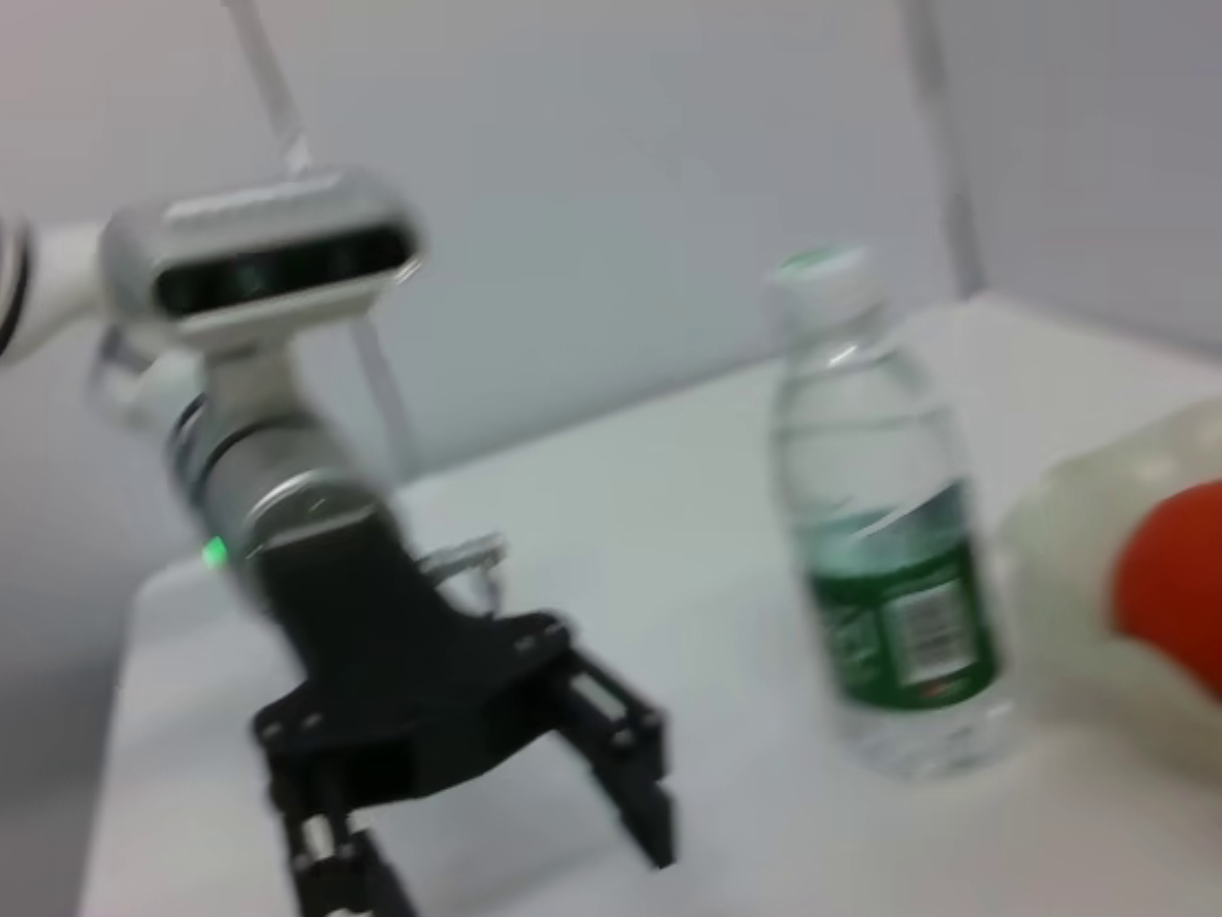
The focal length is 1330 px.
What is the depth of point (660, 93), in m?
0.85
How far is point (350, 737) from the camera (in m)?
0.33
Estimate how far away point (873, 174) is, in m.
0.89
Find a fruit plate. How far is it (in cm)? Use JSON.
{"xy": [1062, 535], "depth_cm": 48.2}
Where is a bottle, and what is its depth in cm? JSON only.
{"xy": [873, 484], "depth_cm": 41.3}
